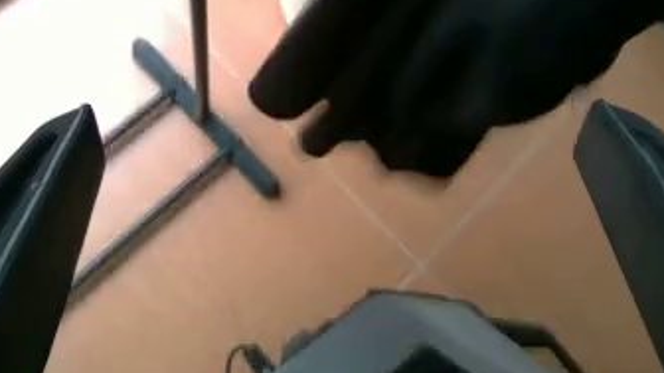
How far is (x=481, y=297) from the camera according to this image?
4.095 ft

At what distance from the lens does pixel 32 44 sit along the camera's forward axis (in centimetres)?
121.0

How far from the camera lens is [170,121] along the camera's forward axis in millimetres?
1219

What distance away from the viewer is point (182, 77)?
124.1cm

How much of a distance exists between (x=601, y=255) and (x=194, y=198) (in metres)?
0.810

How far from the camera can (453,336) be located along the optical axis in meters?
0.977

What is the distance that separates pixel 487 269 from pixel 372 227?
0.773 feet

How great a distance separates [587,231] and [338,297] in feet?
1.732

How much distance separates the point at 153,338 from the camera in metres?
1.107

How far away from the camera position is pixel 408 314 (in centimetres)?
97.7

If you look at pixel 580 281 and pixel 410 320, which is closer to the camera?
pixel 410 320

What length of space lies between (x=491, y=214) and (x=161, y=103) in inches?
26.89

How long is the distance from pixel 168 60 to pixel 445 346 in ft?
2.443

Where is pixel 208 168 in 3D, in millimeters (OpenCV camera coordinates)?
(-234, -34, 1204)

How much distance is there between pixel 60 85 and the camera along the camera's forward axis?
1198 millimetres

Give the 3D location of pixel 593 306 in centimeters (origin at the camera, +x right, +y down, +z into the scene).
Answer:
(50.3, 23.2, 128.6)

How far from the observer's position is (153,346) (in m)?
1.104

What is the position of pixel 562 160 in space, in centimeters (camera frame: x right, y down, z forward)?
(47.3, -5.5, 135.8)

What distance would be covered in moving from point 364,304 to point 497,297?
387mm
